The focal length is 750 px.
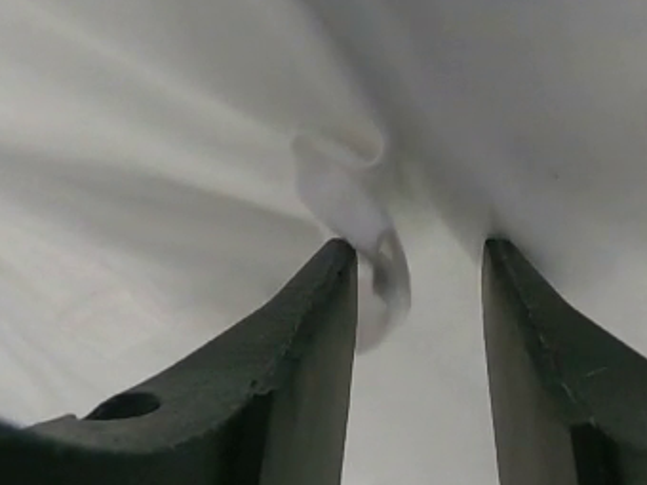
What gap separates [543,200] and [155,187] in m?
0.101

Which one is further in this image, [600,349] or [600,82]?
[600,82]

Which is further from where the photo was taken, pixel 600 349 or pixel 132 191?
pixel 132 191

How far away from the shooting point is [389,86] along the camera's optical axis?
0.157 meters

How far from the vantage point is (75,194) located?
8.29 inches

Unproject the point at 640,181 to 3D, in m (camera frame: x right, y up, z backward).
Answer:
(0.066, 0.013, -0.147)

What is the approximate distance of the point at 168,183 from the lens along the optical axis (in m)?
0.195

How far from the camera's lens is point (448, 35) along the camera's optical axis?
146mm

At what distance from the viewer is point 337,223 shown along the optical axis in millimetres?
178

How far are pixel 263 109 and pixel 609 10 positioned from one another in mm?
80

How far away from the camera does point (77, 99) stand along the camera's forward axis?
0.191 metres

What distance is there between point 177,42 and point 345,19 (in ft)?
0.136

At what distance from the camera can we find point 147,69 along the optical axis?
178 millimetres

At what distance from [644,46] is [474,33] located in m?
0.033

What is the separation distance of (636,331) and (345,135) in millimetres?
83

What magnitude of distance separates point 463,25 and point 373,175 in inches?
1.65

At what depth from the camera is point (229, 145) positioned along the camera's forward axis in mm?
181

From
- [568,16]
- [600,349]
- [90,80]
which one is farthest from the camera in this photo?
[90,80]

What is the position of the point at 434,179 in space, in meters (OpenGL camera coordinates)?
(0.025, 0.015, -0.166)

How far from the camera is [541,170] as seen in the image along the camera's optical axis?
15.4cm

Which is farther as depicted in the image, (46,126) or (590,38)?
(46,126)

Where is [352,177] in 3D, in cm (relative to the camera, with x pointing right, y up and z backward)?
(0.7, 1.6, -17.3)

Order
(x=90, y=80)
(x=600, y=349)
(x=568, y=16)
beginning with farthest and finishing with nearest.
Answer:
(x=90, y=80), (x=568, y=16), (x=600, y=349)
